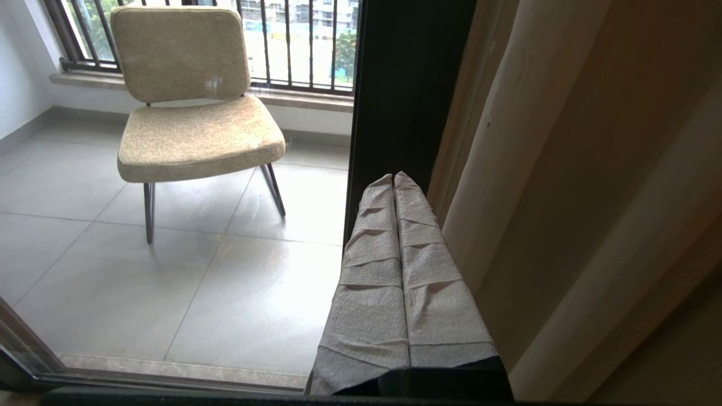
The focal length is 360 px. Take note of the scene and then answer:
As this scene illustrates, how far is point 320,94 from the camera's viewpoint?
2.09 meters

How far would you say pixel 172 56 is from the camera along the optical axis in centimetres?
156.0

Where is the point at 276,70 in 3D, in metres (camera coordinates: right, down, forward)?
(-0.496, -0.782, 2.065)

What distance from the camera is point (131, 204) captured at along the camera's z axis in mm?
1676

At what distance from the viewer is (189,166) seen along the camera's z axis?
4.390 ft

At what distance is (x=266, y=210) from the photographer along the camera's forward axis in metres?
1.71

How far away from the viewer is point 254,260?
4.907 ft

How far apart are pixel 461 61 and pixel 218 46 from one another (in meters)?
1.51

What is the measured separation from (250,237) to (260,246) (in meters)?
0.07

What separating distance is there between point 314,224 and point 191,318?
0.63 metres

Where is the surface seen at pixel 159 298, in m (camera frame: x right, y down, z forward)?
(-0.751, 0.328, 1.343)

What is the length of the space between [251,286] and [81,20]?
1791mm

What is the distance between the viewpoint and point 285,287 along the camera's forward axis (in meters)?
1.41

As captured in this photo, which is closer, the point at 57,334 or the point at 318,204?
the point at 57,334

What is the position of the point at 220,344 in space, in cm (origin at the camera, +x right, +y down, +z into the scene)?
(-48.0, 45.1, 122.6)

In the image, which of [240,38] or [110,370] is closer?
[110,370]

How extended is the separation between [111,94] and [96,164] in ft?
1.89

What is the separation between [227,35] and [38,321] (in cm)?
130.6

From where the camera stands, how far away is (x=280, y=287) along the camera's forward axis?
1.41 meters

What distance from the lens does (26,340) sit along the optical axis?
1005 millimetres
